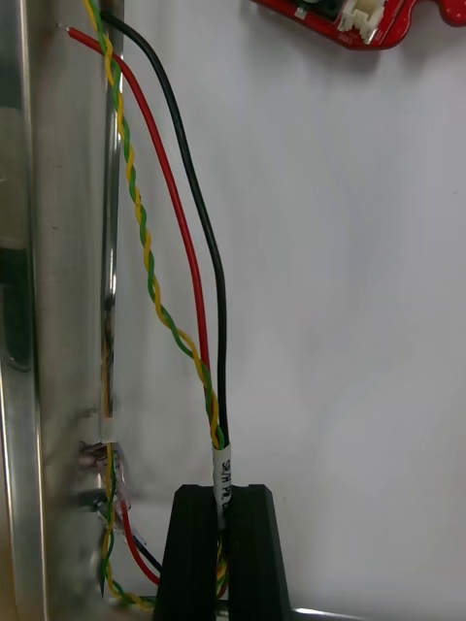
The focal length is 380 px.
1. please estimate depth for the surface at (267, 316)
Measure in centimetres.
The surface at (267, 316) sits about 12.2 cm away.
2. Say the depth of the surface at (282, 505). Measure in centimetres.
14.4 cm.
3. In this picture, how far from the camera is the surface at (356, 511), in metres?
Depth: 0.143 m.
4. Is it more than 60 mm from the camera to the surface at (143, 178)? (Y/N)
Y
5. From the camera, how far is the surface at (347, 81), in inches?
I'd say 4.0 in.
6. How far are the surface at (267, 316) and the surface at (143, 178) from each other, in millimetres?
Somewhere around 56 mm.
